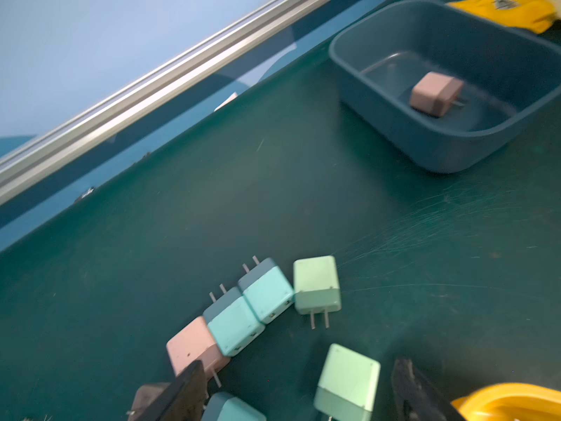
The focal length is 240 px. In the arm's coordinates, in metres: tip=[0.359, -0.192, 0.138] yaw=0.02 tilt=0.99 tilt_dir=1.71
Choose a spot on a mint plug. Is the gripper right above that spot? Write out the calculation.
Mint plug: pixel (349, 378)
Spot straight below the gripper: (322, 361)
Gap right in the picture ≈ 0.019 m
Gap up in the picture ≈ -0.010 m
Picture right, in the arm's axes = (cos(yaw), sin(yaw)) = (cos(0.02), sin(0.02)) = (1.000, 0.020)
Picture up, in the arm's axes = (-sin(yaw), cos(yaw)) = (-0.020, 1.000)
Move = gap right × picture right + gap up × picture up = 0.019 × (1.000, 0.020) + (-0.010) × (-0.020, 1.000) = (0.019, -0.010) m
Target = tip + move = (0.359, -0.192) + (0.019, -0.010) = (0.378, -0.202) m
Distance to move = √(0.019² + (-0.010)²) = 0.021 m
Lined up (within 0.02 m)? 0.021 ≥ 0.02, so no
